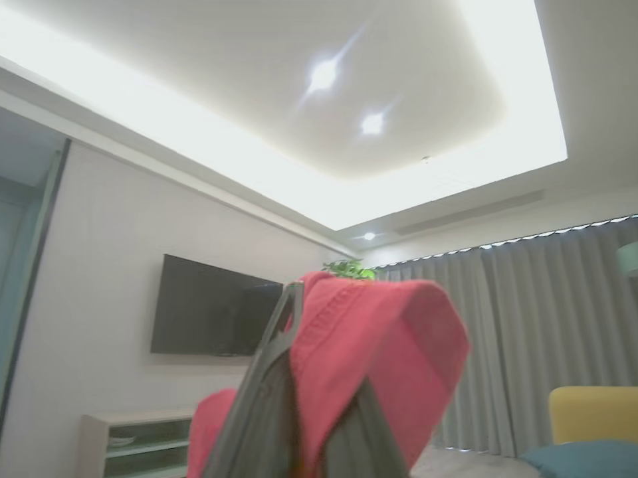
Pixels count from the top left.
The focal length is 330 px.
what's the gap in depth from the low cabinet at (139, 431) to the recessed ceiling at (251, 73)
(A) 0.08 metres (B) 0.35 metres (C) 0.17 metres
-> (B) 0.35 metres
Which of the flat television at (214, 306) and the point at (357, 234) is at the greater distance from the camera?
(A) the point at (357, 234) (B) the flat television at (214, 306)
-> (A) the point at (357, 234)
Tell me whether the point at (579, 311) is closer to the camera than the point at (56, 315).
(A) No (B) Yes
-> (A) No
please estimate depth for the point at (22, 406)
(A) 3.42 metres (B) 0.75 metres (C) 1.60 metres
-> (C) 1.60 metres
